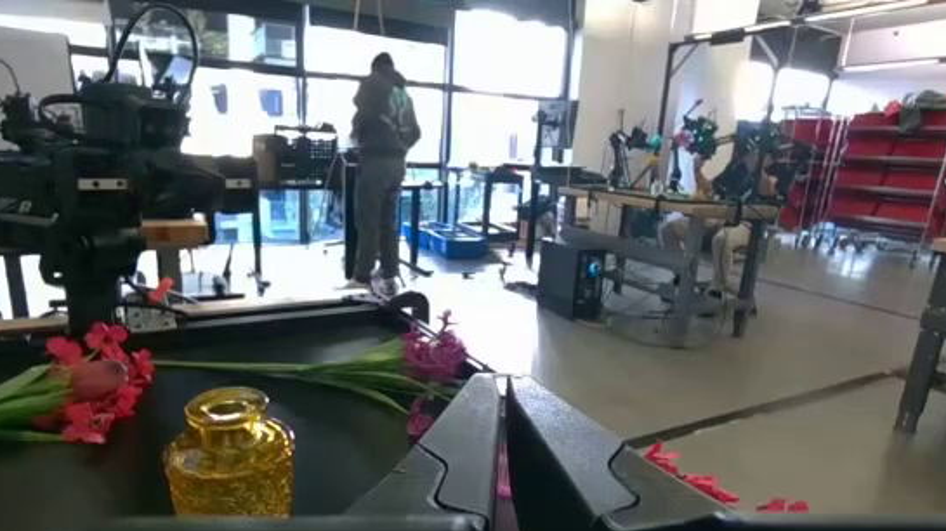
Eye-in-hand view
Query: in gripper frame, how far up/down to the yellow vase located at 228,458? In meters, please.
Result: down: 0.143
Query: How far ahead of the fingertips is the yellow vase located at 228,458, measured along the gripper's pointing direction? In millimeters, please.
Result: 179
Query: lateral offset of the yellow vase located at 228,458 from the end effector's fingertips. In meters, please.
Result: left: 0.144
